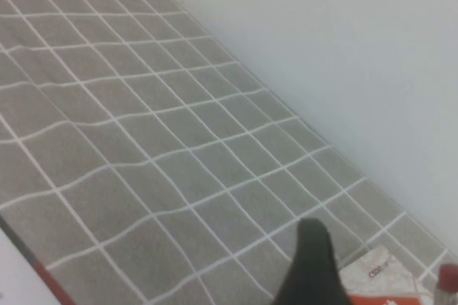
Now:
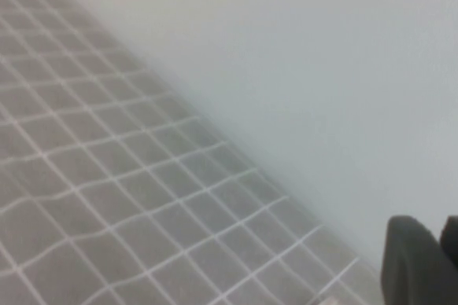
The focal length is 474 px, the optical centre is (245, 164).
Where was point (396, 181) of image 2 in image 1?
[454, 128]
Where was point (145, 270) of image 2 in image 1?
[188, 204]
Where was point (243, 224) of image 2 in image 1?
[287, 169]
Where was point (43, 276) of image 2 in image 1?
[84, 199]
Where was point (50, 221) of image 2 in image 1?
[90, 147]
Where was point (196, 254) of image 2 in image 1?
[239, 193]
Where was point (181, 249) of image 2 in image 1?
[224, 187]
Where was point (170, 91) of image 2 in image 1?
[208, 35]
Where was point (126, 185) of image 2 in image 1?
[166, 120]
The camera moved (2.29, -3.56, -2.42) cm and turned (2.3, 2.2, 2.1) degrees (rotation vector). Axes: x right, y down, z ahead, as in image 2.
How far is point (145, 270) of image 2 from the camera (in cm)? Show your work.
Match in image 1: (188, 204)
Lens distortion: small
Without the rotation = (188, 204) rotated by (-2.3, -2.2, -2.1) degrees = (171, 226)
Disparity in y = 226 − 270 = -44 px
Pixels from centre = 226 − 164 = 62 px
Depth = (focal length × move down − pixels from centre × move ahead) / disparity = (474 × (-3.56) − 62 × (-2.42)) / (-44) = (-1687.44 − (-150.04)) / (-44) = -1537.4 / (-44) = 34.9 cm
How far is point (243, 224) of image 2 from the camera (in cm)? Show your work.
Match in image 1: (287, 169)
Lens distortion: small
Without the rotation = (287, 169) rotated by (-2.3, -2.2, -2.1) degrees = (269, 187)
Disparity in y = 187 − 224 = -37 px
Pixels from centre = 187 − 164 = 23 px
Depth = (focal length × move down − pixels from centre × move ahead) / disparity = (474 × (-3.56) − 23 × (-2.42)) / (-37) = (-1687.44 − (-55.66)) / (-37) = -1631.78 / (-37) = 44.1 cm
